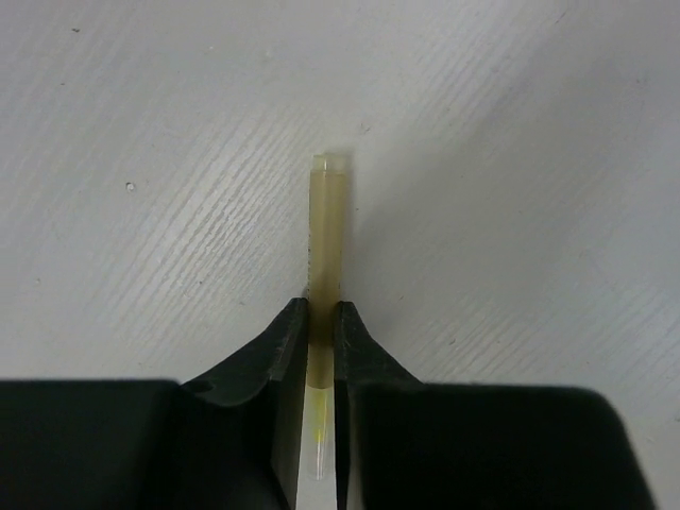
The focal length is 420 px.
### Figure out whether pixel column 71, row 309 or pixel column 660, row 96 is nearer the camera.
pixel column 660, row 96

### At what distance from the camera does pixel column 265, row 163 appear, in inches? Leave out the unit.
5.4

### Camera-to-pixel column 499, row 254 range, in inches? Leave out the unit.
5.5

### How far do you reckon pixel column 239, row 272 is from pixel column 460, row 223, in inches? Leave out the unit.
3.1

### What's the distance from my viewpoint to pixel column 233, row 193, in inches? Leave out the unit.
5.5

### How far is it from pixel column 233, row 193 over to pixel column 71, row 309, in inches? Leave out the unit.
3.0

